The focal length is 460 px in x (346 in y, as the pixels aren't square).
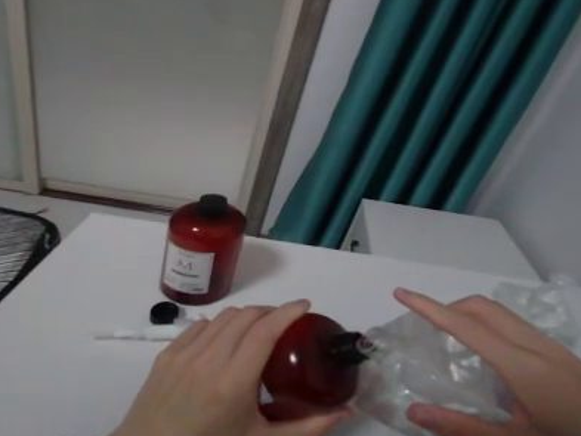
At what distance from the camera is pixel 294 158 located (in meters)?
1.404

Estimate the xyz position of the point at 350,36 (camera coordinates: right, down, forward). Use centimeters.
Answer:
(14.7, -58.9, 104.4)

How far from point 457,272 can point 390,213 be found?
66.6cm

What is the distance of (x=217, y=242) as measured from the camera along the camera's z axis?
1.489 feet

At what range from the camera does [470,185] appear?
1.358 meters

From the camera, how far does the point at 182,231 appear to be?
444 millimetres

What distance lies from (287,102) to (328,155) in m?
0.236

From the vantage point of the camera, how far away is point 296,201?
4.945ft

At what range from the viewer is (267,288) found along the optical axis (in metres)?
0.539

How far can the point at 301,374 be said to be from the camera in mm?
307

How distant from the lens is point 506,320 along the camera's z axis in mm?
294

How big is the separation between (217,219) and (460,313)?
9.31 inches

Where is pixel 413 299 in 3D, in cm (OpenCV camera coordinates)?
(7.5, 6.3, 30.1)

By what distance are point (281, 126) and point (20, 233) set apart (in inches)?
30.53

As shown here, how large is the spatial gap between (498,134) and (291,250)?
0.880 meters

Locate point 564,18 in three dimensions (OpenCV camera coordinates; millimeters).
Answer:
(615, -590, 934)

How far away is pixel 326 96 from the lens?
1.181 metres
